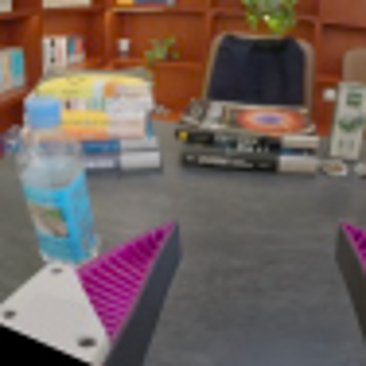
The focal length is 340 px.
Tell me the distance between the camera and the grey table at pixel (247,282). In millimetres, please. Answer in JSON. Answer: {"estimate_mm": 320}
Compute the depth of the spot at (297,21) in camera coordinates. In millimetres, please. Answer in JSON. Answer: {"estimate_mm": 2144}
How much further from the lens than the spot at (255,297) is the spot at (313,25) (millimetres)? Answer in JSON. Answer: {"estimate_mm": 1825}
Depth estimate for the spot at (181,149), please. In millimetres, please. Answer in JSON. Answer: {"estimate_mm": 540}
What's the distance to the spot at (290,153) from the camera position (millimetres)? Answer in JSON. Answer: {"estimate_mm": 516}
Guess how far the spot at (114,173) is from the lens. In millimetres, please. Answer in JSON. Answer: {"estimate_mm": 512}
